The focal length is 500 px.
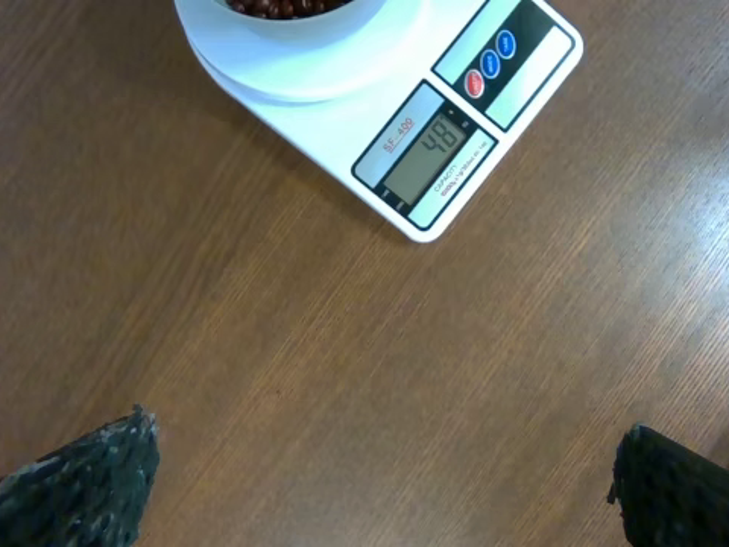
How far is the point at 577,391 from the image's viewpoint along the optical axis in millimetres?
281

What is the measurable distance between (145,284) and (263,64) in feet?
0.491

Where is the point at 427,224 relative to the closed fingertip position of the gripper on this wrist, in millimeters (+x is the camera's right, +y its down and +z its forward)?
(31, -62, 184)

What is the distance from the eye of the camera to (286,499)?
11.60 inches

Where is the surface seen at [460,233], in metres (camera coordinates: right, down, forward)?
(0.058, -0.024, 0.292)

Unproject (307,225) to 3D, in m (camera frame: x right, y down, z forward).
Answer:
(-0.034, -0.029, 0.301)

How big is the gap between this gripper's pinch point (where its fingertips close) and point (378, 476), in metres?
0.213

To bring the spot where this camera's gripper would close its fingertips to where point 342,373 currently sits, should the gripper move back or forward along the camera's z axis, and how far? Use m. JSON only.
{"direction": "forward", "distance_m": 0.200}

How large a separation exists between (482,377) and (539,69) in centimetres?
18.1

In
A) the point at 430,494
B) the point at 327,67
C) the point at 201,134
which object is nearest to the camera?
the point at 327,67

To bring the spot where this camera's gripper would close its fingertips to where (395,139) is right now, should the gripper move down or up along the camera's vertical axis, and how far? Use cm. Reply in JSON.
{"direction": "up", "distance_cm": 11.0}

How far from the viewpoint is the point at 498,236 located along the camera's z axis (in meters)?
0.290

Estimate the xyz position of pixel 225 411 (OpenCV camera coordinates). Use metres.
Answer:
(-0.083, 0.083, 0.301)

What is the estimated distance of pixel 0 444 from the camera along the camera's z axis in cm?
31.3

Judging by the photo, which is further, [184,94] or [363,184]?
[184,94]

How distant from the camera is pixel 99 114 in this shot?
31.8cm

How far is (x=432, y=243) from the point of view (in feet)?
0.963

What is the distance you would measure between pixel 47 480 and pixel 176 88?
0.961 ft

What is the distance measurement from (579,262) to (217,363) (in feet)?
0.737

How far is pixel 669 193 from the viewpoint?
282 mm

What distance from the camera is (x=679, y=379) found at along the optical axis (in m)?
0.276

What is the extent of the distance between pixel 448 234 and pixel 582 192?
0.275ft

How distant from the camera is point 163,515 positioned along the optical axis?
11.86 inches

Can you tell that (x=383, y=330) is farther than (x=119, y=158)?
No

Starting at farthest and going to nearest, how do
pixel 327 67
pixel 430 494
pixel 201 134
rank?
pixel 201 134 → pixel 430 494 → pixel 327 67

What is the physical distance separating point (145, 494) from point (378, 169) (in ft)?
0.705

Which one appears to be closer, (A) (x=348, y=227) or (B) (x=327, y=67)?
(B) (x=327, y=67)
